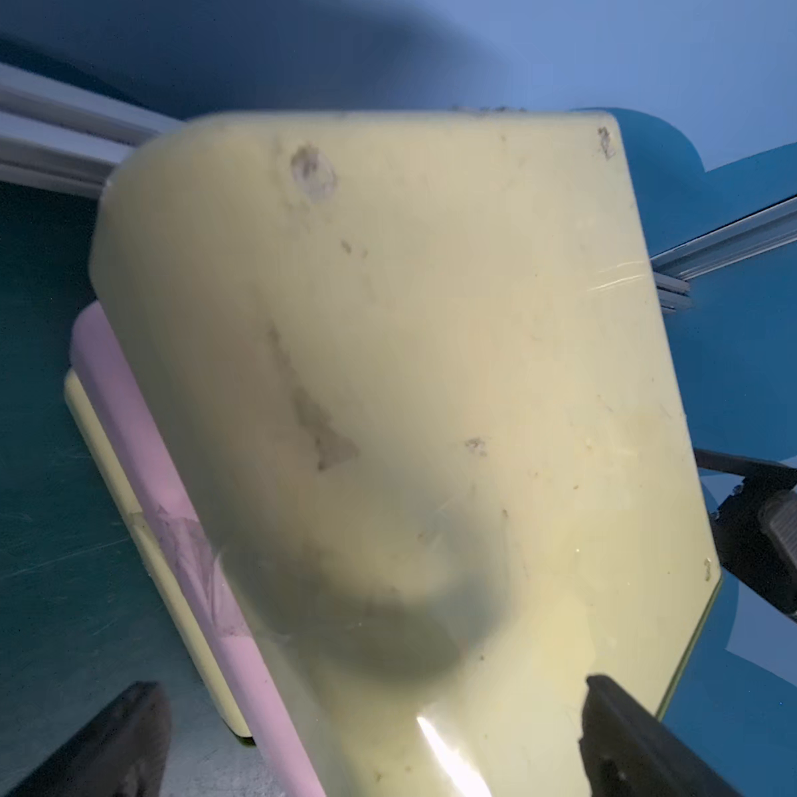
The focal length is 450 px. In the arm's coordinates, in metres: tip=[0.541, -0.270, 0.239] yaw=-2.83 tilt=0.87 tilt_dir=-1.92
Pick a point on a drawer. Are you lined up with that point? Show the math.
Drawer: pixel (401, 360)
Going straight down, the gripper lands at: (378, 661)
Offset right in the image ≈ 0.002 m
Offset up in the image ≈ 0.060 m
Image right, in the arm's axes = (cos(yaw), sin(yaw)) = (cos(-2.83), sin(-2.83)) = (-0.952, -0.307)
Image up, in the arm's axes = (-sin(yaw), cos(yaw)) = (0.307, -0.952)
Move = offset right × image right + offset up × image up = 0.002 × (-0.952, -0.307) + 0.060 × (0.307, -0.952) = (0.017, -0.058) m
New position = tip + move = (0.541, -0.270) + (0.017, -0.058) = (0.558, -0.328) m
Distance to move = √(0.017² + (-0.058)²) = 0.060 m
Lined up (within 0.02 m)? 0.060 ≥ 0.02, so no
